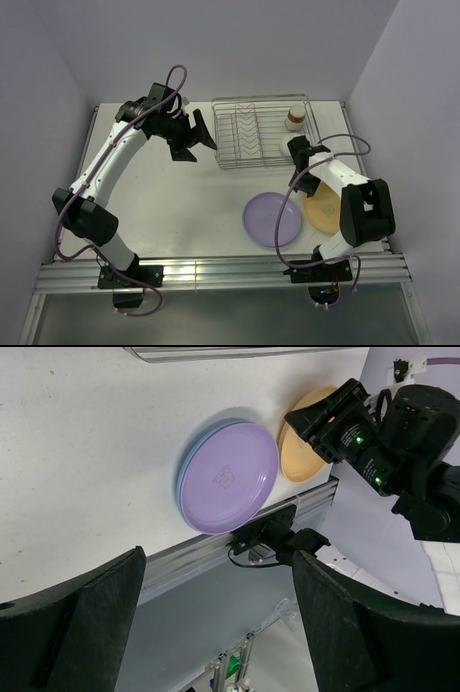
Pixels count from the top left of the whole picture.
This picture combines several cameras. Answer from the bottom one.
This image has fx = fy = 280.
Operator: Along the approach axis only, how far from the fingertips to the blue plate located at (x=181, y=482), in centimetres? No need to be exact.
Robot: Only counting the approach direction, the blue plate located at (x=181, y=482) is forward of the fingertip plane by 22 centimetres.
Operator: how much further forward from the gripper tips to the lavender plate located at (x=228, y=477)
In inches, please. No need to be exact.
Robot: In the gripper's forward direction, the gap from the tips to the lavender plate located at (x=228, y=477) measures 11 inches.
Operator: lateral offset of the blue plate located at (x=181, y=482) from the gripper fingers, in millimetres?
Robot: Laterally, the blue plate located at (x=181, y=482) lies away from the gripper tips by 66 millimetres to the left.
